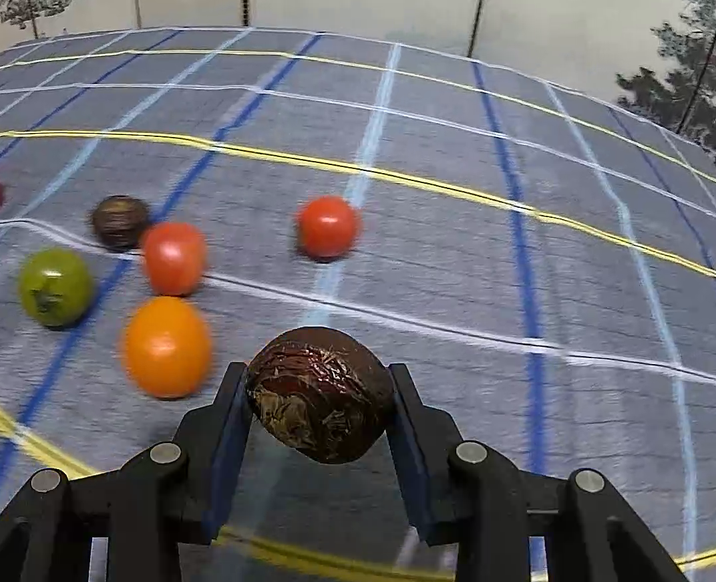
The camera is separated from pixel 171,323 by 135 mm.
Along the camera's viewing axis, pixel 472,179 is 269 mm out.
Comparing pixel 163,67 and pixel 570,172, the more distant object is pixel 163,67.
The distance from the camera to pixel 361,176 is 255 mm.
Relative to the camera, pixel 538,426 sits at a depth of 158 mm.
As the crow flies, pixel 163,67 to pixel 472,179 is 345 mm.
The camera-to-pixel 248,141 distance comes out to 268 mm.
